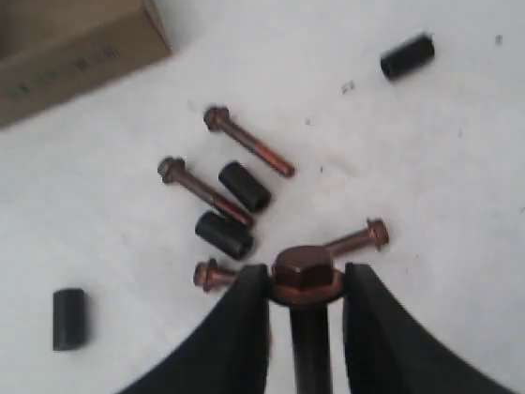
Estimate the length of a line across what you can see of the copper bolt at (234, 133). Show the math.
Real size ≈ 6.9 cm
Opposite edges: (207, 109), (283, 176)
Apparent size = √((283 − 207)² + (176 − 109)²) = 101 px
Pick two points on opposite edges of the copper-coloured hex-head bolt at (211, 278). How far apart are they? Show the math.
Real size ≈ 1.6 cm
Opposite edges: (204, 291), (219, 266)
Apparent size = √((219 − 204)² + (291 − 266)²) = 29 px
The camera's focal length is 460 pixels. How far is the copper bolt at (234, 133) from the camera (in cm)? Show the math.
Distance = focal length × real size / apparent size = 460 × 6.9 / 101 = 31.4 cm
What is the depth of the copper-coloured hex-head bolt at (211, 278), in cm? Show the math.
Distance = focal length × real size / apparent size = 460 × 1.6 / 29 = 25.4 cm
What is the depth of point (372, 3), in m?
0.348
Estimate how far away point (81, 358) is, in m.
0.281
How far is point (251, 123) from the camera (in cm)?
32.6
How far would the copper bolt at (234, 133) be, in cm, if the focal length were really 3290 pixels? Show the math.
Distance = focal length × real size / apparent size = 3290 × 6.9 / 101 = 224.8 cm
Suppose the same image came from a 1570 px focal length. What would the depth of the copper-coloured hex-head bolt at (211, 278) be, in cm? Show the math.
Distance = focal length × real size / apparent size = 1570 × 1.6 / 29 = 86.6 cm
